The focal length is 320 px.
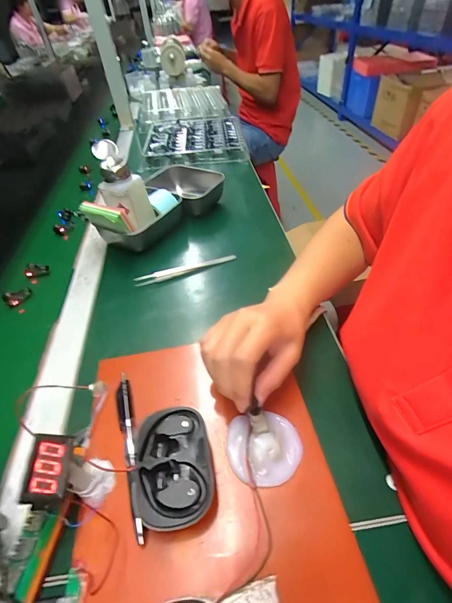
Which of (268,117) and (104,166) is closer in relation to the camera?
(104,166)

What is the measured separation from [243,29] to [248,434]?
1.54m

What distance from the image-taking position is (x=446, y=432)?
205 mm

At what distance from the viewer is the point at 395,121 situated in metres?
2.02

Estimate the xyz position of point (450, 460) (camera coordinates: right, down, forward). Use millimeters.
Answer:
(139, 98, 197)

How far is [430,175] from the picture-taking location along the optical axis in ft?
0.80

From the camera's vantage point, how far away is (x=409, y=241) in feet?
0.84

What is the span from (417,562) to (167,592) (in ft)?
0.57

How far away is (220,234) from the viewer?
55.7 cm

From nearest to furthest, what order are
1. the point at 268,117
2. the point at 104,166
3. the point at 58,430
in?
the point at 58,430 < the point at 104,166 < the point at 268,117

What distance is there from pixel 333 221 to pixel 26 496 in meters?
0.42

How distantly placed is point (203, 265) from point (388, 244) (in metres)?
0.27

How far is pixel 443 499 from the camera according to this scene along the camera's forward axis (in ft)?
0.66

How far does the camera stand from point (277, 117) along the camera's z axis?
1429mm

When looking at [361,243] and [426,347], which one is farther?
[361,243]

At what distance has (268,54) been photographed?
125.0cm

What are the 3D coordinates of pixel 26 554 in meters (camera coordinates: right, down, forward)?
(-0.145, 0.185, 0.233)

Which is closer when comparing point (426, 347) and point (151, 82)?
point (426, 347)

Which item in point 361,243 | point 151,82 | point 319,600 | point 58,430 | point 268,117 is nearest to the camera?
point 319,600

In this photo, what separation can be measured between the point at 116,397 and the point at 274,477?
6.48 inches

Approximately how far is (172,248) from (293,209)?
142.5 centimetres

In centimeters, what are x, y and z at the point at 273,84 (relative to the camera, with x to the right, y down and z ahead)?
(19.8, -89.7, 132.6)

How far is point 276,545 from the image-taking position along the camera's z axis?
0.23m
